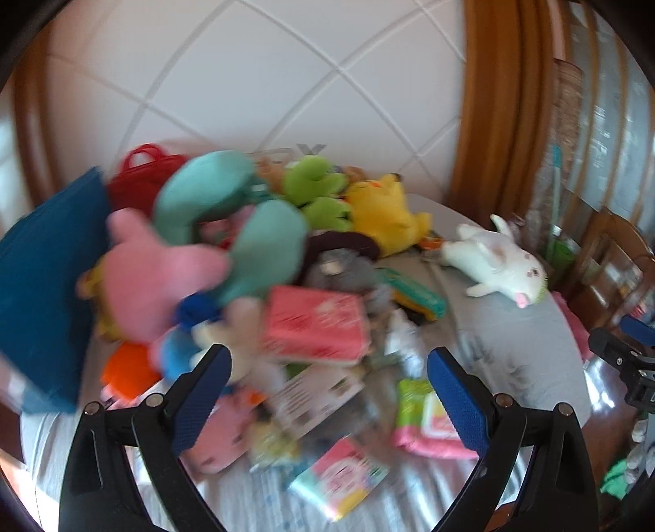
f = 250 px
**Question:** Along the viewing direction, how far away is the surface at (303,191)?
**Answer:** 0.492 m

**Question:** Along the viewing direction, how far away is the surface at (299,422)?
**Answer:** 0.259 m

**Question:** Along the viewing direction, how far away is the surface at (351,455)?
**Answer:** 0.232 m

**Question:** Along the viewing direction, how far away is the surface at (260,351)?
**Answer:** 0.271 m

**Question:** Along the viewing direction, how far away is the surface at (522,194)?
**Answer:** 0.837 m

